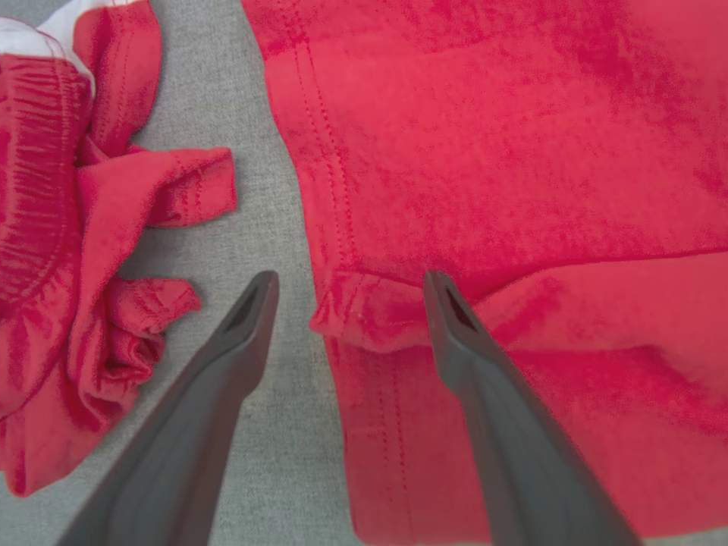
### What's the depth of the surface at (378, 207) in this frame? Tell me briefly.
Approximately 12.8 cm.

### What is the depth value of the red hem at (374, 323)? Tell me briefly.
11.9 cm, roughly.

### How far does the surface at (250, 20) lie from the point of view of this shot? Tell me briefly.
It's about 12.7 cm away.

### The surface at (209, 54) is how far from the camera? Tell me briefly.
The camera is 14.1 cm from the surface at (209, 54).

